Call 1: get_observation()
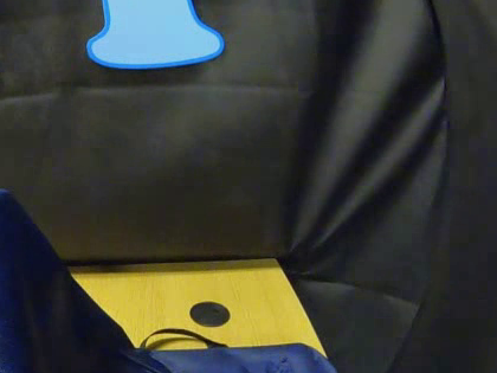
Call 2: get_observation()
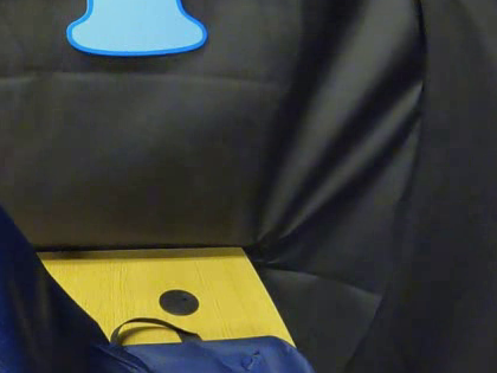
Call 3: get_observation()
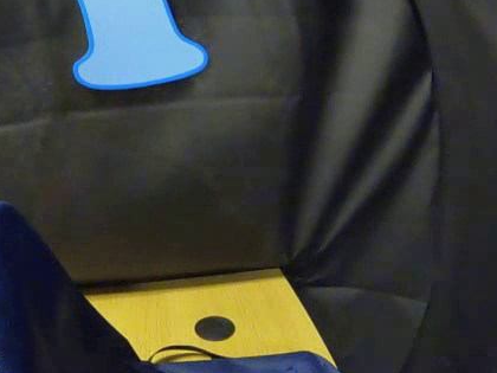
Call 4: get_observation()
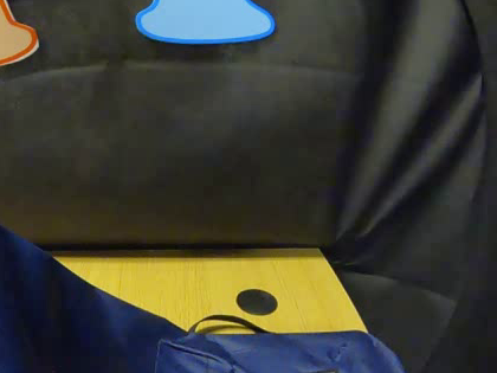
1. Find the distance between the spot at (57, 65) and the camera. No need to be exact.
Approx. 394 millimeters
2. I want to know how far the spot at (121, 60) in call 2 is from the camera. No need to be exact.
Approx. 413 millimeters
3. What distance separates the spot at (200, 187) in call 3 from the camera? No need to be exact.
Approx. 508 millimeters
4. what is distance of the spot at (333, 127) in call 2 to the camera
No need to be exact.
Approx. 557 millimeters
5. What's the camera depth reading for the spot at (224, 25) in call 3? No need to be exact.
Approx. 447 millimeters
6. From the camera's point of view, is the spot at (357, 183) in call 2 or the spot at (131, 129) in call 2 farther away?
The spot at (357, 183) in call 2
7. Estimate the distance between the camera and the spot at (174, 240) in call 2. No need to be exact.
Approx. 563 millimeters
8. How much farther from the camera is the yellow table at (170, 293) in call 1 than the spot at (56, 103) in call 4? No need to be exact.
89 millimeters
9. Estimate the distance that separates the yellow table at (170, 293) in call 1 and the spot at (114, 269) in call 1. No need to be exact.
Approx. 105 millimeters
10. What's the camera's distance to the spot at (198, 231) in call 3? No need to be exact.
Approx. 534 millimeters
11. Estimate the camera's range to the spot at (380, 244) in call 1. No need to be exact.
Approx. 598 millimeters
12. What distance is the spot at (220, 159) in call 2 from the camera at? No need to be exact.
Approx. 523 millimeters
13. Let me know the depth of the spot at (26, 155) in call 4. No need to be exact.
Approx. 430 millimeters
